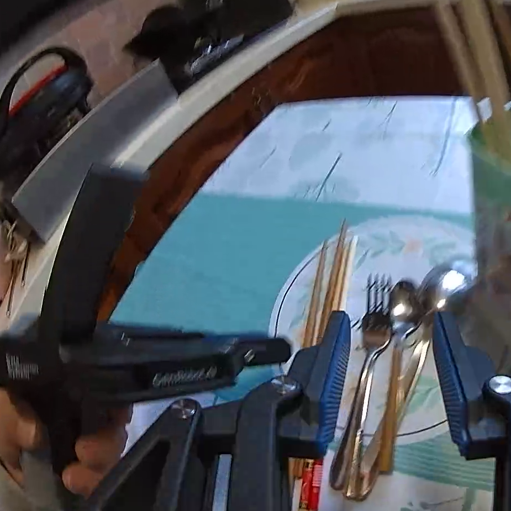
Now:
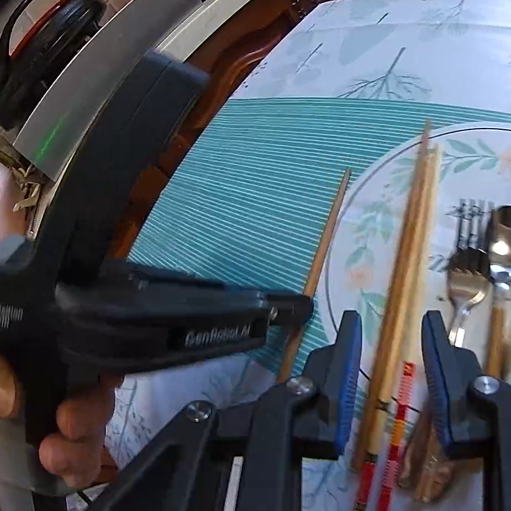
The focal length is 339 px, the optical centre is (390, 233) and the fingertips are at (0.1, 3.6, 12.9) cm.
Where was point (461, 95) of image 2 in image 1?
[382, 196]
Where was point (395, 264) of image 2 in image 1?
[319, 327]
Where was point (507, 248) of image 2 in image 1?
[404, 310]
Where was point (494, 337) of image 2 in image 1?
[394, 374]
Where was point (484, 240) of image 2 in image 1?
[387, 305]
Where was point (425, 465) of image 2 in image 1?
[351, 470]
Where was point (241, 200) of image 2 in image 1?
[205, 277]
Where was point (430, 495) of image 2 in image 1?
[357, 494]
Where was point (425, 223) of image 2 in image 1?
[346, 295]
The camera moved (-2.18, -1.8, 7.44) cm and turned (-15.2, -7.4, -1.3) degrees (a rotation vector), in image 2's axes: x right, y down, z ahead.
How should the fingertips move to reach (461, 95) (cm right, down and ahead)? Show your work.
Match in image 1: (382, 196)
Lens distortion: too large to triangulate
Depth by eye ≈ 25.7 cm
Right of the camera ≈ 5.8 cm
Down from the camera ≈ -11.3 cm
Offset = (right, down, depth) - fingertips = (5.8, -11.3, 25.7) - (0.1, 3.6, 12.9) = (5.7, -14.9, 12.8) cm
Between the fingers? no
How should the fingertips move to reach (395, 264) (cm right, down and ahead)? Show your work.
Match in image 1: (319, 327)
Lens distortion: too large to triangulate
Depth by eye ≈ 20.4 cm
Right of the camera = (x - centre x) * depth / focal length = (395 - 390) * 20.4 / 339 = 0.3 cm
Down from the camera = (y - centre y) * depth / focal length = (264 - 233) * 20.4 / 339 = 1.9 cm
Offset = (right, down, depth) - fingertips = (0.3, 1.9, 20.4) - (0.1, 3.6, 12.9) = (0.2, -1.7, 7.5) cm
Between the fingers? no
